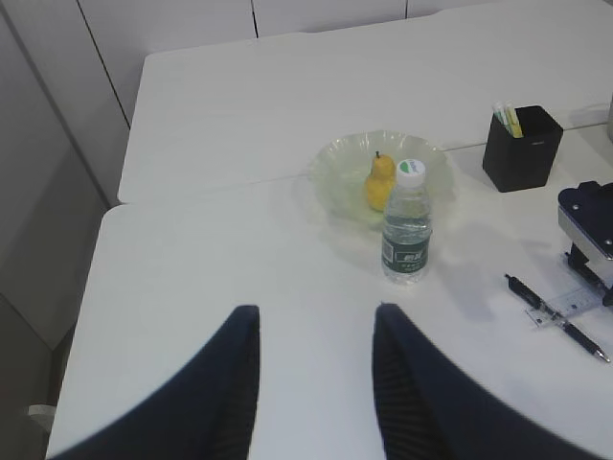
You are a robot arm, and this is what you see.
the spot at [6, 403] observed depth: 112 centimetres
the spot at [161, 134] camera range: 95 centimetres
the spot at [306, 29] z-depth: 126 centimetres
camera-to-spot at [25, 242] distance: 121 centimetres
the spot at [577, 153] camera range: 79 centimetres
